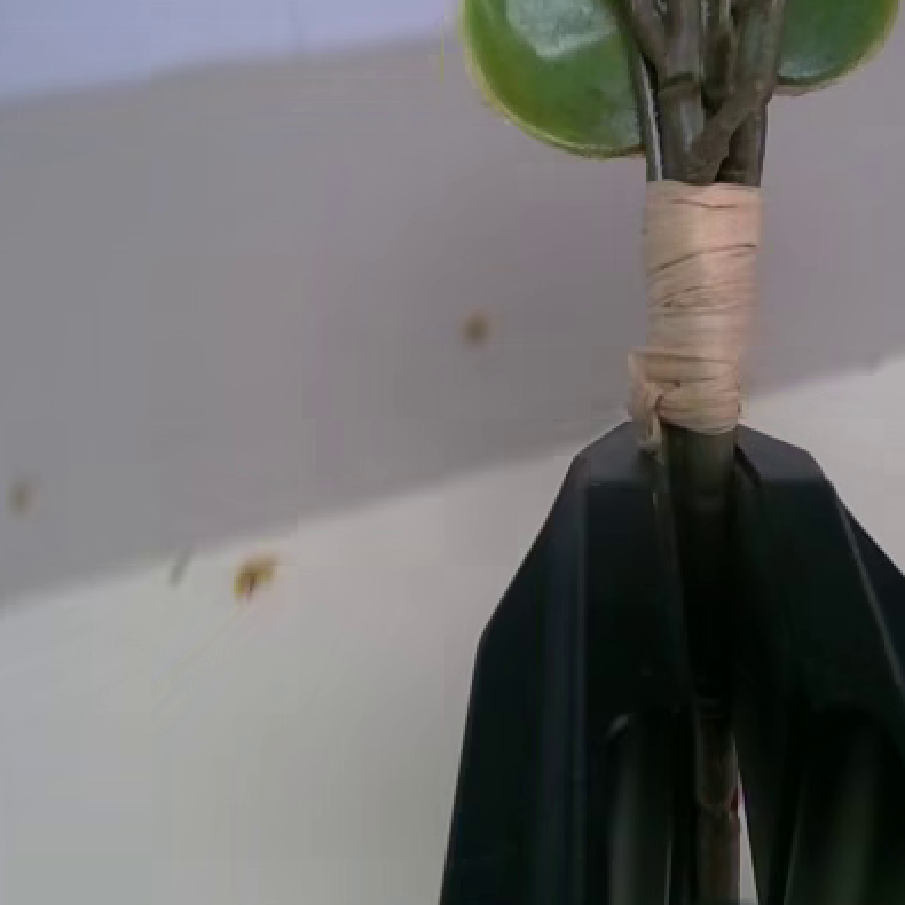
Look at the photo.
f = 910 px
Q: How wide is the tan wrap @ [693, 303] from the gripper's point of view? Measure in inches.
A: about 0.4 in
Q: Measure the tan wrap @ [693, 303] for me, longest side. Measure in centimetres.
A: about 2.3 cm
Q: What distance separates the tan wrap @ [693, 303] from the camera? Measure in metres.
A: about 0.085 m
